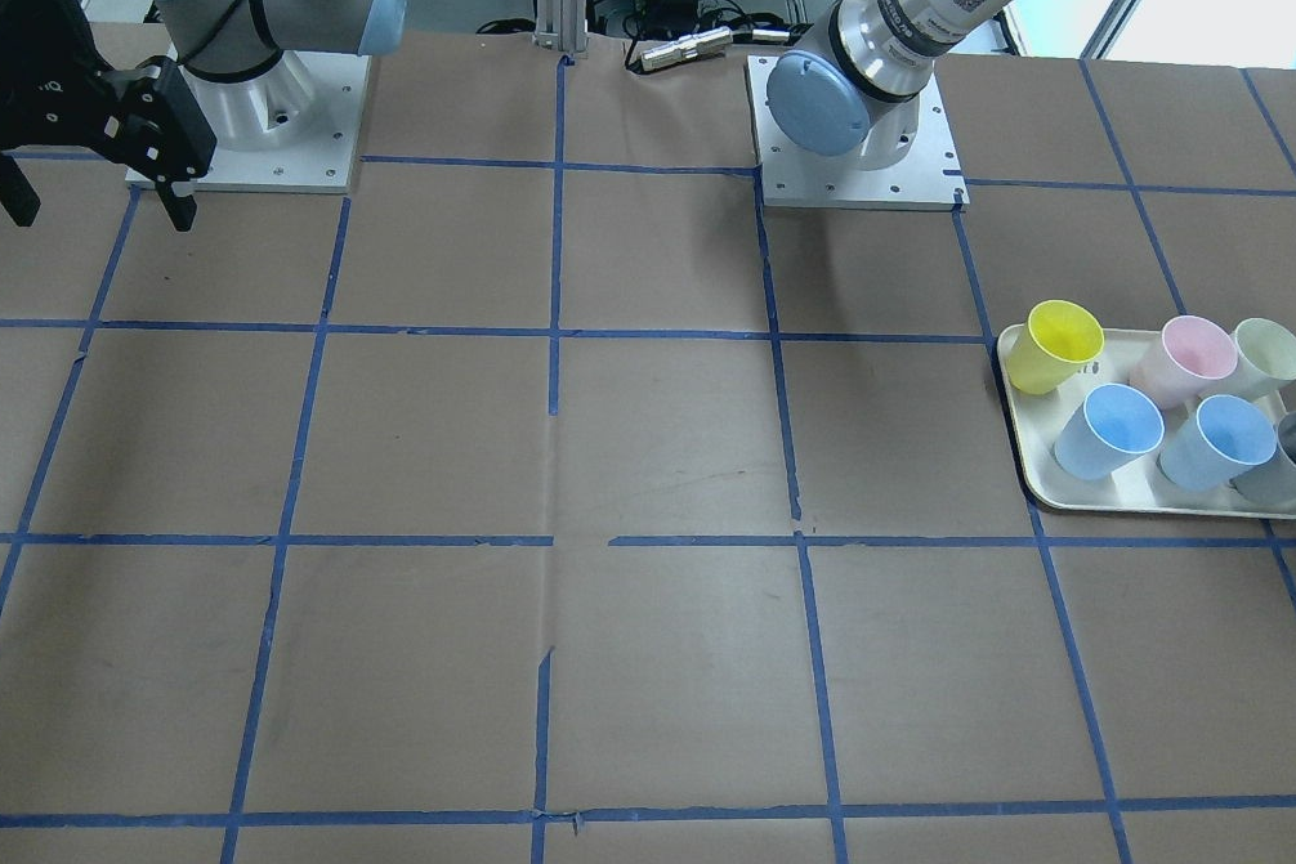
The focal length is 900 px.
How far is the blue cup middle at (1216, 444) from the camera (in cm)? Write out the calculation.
Edges: (1198, 410), (1233, 478)
Real span: about 7.2 cm
Span in the image = sqrt((1233 - 1198)^2 + (478 - 410)^2) = 76 px
Distance from the camera = focal length * real span / span in the image = 900 * 7.2 / 76 = 85.3 cm
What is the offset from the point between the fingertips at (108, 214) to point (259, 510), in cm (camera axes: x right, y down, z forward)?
-4.2, 21.3, 32.4
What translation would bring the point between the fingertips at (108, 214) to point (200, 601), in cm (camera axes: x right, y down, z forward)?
-7.4, 28.9, 27.2
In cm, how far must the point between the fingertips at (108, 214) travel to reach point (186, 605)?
40.7
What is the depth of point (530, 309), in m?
0.988
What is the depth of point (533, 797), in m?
0.741
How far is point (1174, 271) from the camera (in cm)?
105.2
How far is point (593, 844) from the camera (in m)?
0.721
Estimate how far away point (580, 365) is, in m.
0.948
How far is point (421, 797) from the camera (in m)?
0.736
